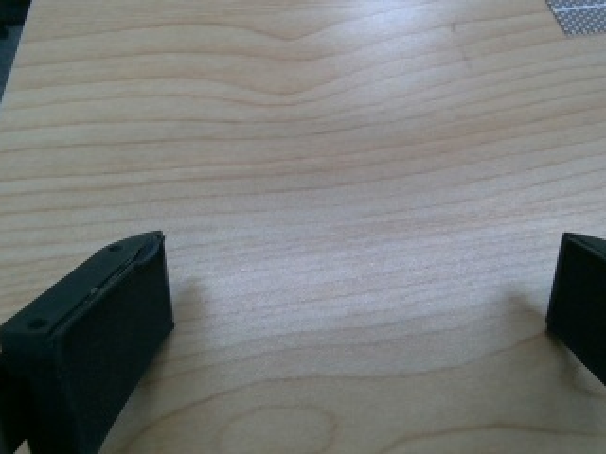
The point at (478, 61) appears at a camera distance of 5.2 in.
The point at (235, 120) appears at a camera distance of 5.0 in.
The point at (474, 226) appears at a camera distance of 4.2 in.
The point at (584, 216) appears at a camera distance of 4.2 in.
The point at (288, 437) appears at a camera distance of 3.5 in.
